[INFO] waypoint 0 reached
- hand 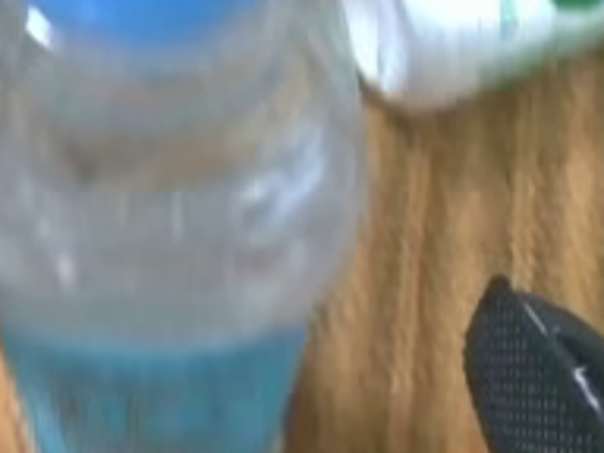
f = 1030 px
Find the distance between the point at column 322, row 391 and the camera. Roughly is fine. The camera is 26 centimeters from the point at column 322, row 391.
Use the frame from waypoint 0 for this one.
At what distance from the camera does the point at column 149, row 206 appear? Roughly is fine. Roughly 13 centimeters.
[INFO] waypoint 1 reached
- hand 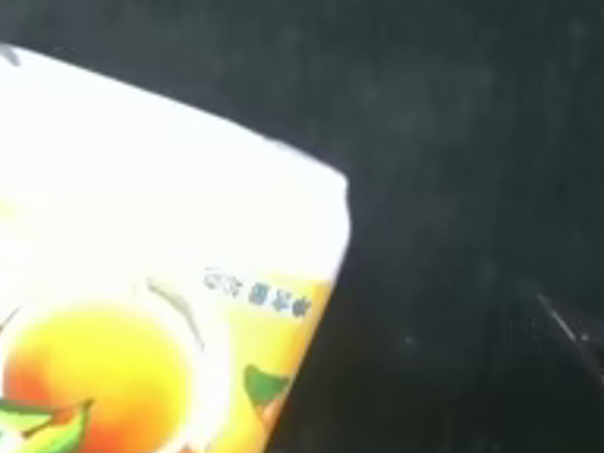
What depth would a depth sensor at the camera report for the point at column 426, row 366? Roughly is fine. Looks like 15 centimeters.
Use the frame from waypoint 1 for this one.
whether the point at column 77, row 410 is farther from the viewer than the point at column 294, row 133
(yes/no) no
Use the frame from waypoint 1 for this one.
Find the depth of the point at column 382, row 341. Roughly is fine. It's 14 centimeters away.
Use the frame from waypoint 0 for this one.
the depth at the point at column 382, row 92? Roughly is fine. I'd say 30 centimeters.
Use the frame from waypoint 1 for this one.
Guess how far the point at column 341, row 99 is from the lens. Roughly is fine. About 14 centimeters.
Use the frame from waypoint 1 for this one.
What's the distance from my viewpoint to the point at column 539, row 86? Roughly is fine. That's 14 centimeters.
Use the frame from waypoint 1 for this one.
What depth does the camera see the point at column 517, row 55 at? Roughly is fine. 14 centimeters.
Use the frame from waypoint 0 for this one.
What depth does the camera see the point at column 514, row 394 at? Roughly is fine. About 13 centimeters.
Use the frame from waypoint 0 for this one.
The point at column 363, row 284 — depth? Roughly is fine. Estimated at 28 centimeters.
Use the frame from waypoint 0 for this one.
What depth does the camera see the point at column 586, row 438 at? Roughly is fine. It's about 11 centimeters away.
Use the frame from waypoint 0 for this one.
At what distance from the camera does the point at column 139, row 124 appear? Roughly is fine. 12 centimeters.
